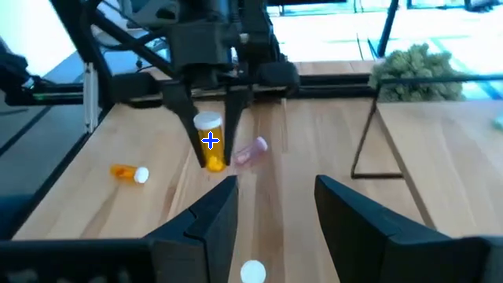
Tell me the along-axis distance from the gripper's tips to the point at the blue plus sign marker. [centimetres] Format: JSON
{"answer_cm": 13.4}
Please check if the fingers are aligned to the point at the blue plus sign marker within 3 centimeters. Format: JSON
{"answer": false}
